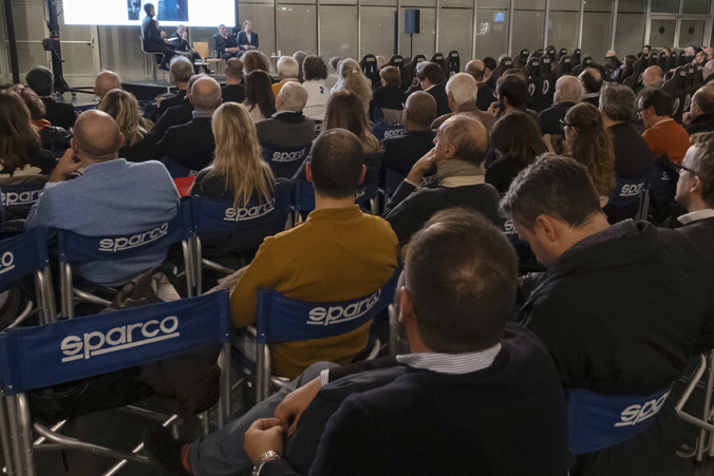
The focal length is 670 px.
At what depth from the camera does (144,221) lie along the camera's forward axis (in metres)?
3.01

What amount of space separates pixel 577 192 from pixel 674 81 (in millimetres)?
9210

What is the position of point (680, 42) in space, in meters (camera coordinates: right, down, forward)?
(9.78, -5.91, 19.97)

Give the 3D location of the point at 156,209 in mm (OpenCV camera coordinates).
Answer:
(-897, -130, 3042)

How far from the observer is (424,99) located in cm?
441

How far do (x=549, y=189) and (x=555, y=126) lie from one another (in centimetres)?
403

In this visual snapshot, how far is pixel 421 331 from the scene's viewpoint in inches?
48.6

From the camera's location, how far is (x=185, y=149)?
4467 mm

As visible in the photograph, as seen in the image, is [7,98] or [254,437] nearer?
[254,437]

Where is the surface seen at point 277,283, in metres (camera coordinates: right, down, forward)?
(-0.26, 0.15, 2.24)

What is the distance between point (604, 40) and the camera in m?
19.7

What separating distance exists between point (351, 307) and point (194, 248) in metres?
1.39

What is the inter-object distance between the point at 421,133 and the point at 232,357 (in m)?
2.45

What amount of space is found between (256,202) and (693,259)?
2.22 meters

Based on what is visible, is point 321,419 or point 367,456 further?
point 321,419

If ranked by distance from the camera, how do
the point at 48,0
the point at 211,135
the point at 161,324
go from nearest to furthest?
1. the point at 161,324
2. the point at 211,135
3. the point at 48,0

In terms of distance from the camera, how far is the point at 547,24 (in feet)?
62.8

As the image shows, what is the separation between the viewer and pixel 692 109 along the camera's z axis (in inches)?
222

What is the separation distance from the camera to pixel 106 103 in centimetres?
459

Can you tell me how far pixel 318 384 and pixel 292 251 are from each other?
635 millimetres

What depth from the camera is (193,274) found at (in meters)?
3.44

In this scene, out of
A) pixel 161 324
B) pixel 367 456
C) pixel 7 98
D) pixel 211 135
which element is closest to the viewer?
pixel 367 456

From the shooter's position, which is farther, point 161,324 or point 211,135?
point 211,135
